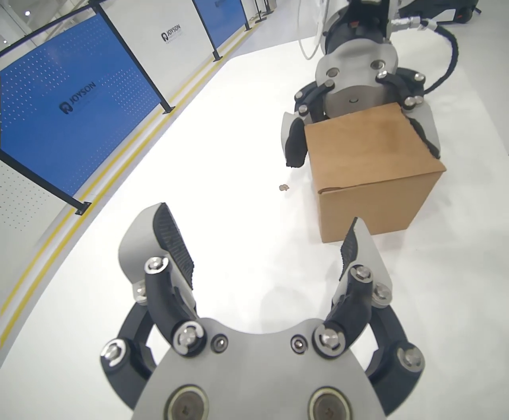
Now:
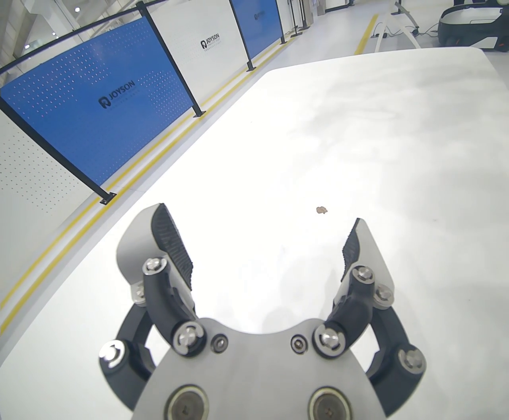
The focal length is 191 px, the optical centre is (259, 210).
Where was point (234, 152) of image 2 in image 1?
[199, 143]
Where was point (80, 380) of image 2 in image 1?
[71, 374]
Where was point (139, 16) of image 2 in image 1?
[93, 14]
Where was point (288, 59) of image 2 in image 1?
[255, 45]
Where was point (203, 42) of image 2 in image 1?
[163, 34]
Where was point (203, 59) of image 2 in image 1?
[165, 53]
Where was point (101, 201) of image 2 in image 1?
[77, 212]
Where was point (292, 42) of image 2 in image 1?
[257, 28]
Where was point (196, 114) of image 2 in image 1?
[165, 111]
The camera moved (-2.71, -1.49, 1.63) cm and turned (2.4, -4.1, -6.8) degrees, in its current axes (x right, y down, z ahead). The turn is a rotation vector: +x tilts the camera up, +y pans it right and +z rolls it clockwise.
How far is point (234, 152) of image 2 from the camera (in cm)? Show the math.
Match in image 1: (199, 143)
Lens distortion: small
Corrected for the turn = (199, 143) rotated by (-2.4, 4.1, 6.8) degrees = (222, 147)
Shift in x = 222 - 234 = -12 px
Pixels from centre = 222 - 259 = -37 px
Depth = (focal length * move right - pixels from centre * move ahead) / shift = (191 * (-2.71) - (-37) * 1.63) / (-12) = (-517.61 - (-60.31)) / (-12) = -457.3 / (-12) = 38.1 cm
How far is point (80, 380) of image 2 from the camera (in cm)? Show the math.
Match in image 1: (71, 374)
Lens distortion: too large to triangulate
Depth ~ 18.7 cm
